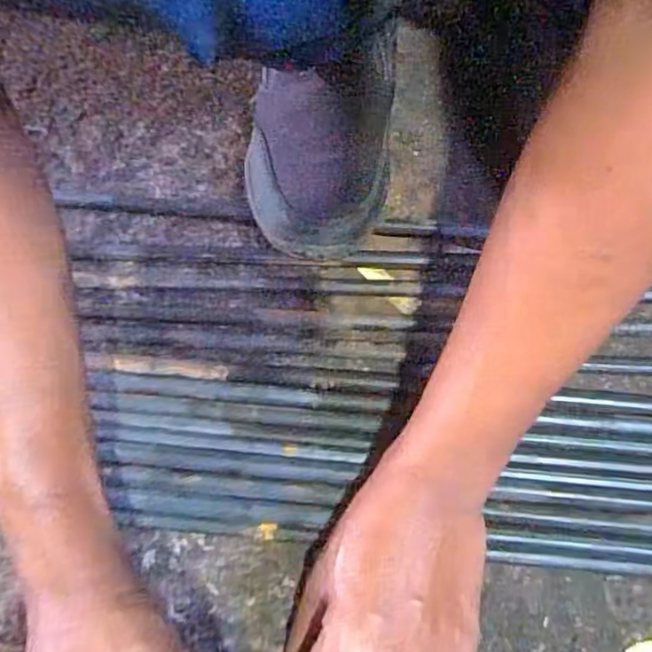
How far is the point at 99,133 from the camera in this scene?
497mm

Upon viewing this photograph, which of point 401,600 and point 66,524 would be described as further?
point 66,524

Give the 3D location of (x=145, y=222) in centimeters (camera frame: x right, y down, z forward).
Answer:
(-12.5, -7.7, 45.3)

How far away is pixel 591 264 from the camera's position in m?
0.211

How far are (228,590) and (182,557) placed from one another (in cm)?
3.3

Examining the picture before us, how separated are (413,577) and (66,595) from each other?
149mm

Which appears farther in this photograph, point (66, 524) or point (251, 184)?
point (251, 184)

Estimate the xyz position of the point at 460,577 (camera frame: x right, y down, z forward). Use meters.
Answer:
(0.066, 0.119, 0.285)

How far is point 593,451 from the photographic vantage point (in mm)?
331

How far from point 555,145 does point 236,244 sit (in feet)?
0.884

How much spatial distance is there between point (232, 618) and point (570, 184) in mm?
285

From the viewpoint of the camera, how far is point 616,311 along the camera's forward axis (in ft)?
0.735

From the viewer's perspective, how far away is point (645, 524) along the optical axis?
0.310m

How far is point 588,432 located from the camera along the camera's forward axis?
337 millimetres

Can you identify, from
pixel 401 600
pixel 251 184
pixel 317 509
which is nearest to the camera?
pixel 401 600

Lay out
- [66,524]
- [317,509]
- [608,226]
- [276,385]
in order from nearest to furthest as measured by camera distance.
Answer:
[608,226], [66,524], [317,509], [276,385]

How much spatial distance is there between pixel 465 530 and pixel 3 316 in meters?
0.239

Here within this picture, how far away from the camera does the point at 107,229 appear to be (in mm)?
449

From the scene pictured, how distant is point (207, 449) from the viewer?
364 millimetres

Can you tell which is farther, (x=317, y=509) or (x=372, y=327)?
(x=372, y=327)

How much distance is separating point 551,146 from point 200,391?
25.6 centimetres

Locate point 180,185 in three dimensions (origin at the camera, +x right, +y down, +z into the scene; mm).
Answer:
(-104, -107, 464)

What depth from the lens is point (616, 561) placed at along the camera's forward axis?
1.031 ft
